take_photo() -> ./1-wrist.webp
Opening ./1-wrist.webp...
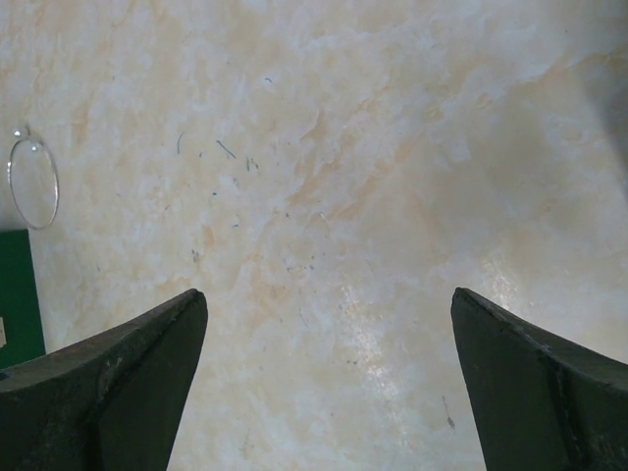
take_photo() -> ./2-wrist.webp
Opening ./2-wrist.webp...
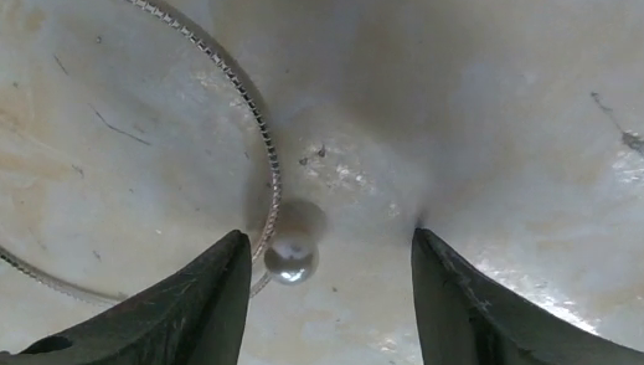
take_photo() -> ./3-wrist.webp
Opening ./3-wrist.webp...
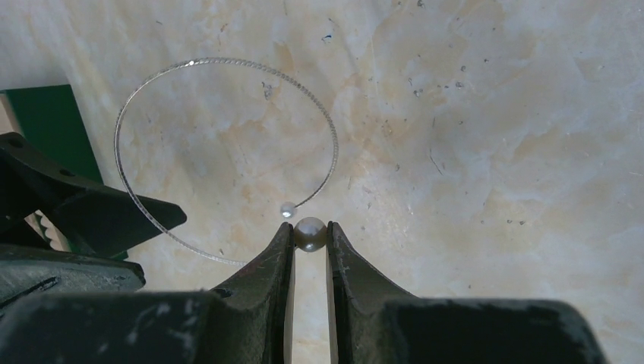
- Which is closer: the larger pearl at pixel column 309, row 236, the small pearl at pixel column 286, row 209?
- The larger pearl.
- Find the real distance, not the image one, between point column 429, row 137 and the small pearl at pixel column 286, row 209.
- Roughly 121 mm.
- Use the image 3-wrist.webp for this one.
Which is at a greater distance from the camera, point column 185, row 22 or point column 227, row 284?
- Point column 185, row 22.
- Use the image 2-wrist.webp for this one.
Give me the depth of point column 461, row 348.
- Roughly 86 mm.
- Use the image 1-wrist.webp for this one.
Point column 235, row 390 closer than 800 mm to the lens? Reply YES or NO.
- YES.
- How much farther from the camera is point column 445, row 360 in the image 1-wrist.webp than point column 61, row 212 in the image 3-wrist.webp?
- 59 mm.
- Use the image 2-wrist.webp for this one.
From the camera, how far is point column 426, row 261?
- Roughly 123 mm.
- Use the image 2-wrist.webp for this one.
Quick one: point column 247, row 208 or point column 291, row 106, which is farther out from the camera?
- Point column 247, row 208.
